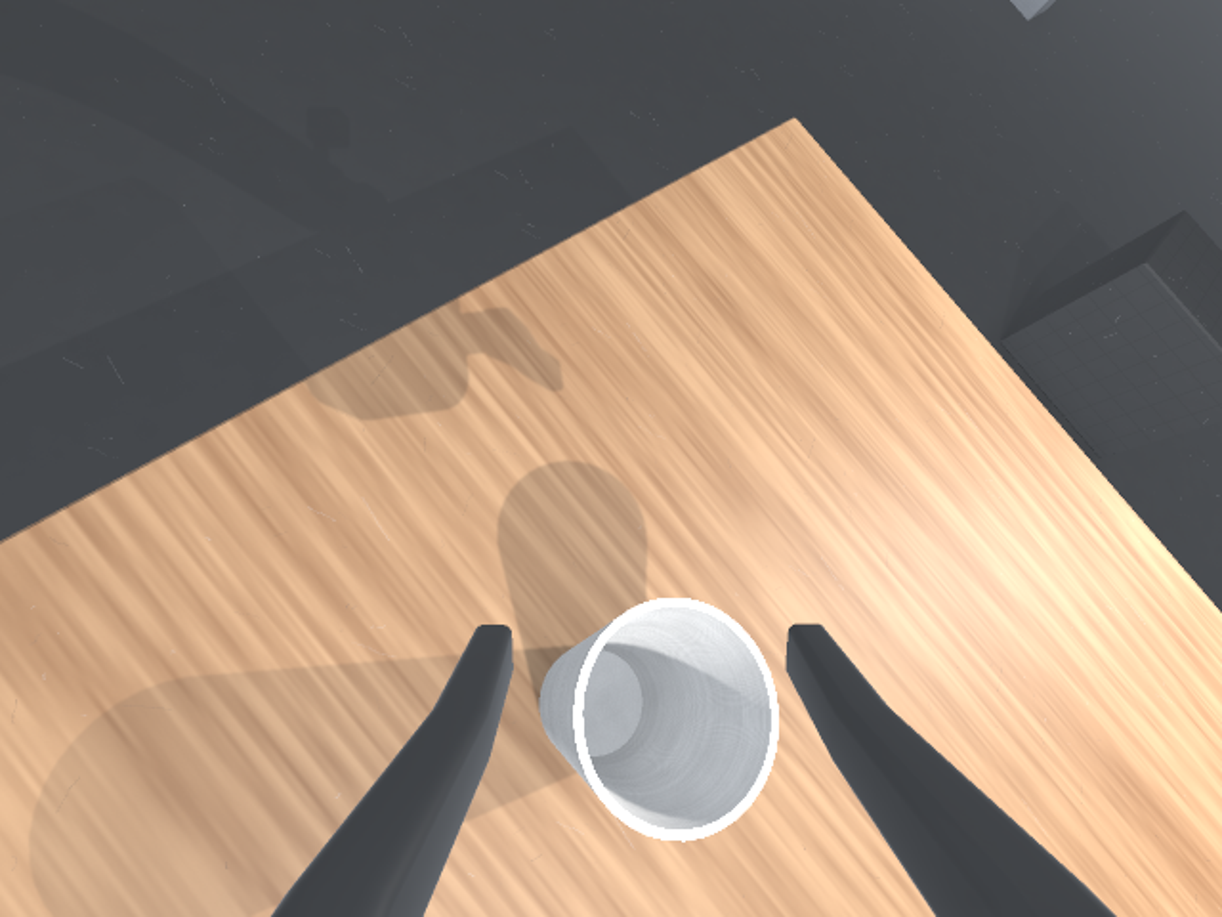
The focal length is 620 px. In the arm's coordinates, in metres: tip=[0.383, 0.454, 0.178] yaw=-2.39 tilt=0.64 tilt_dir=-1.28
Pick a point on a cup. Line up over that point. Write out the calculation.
Cup: at (667, 717)
Spot straight below the gripper: (516, 663)
Gap right in the picture ~ 0.064 m
Gap up in the picture ~ -0.023 m
Picture right, in the arm's axes = (cos(yaw), sin(yaw)) = (cos(-2.39), sin(-2.39)) = (-0.731, -0.683)
Picture up, in the arm's axes = (-sin(yaw), cos(yaw)) = (0.683, -0.731)
Move = gap right * picture right + gap up * picture up = 0.064 * (-0.731, -0.683) + (-0.023) * (0.683, -0.731) = (-0.062, -0.027) m
Goal = tip + move = (0.383, 0.454) + (-0.062, -0.027) = (0.321, 0.427) m
Distance to move = sqrt((-0.062)**2 + (-0.027)**2) = 0.068 m
Lined up to begin with (within 0.02 m)? 0.068 >= 0.02, so no
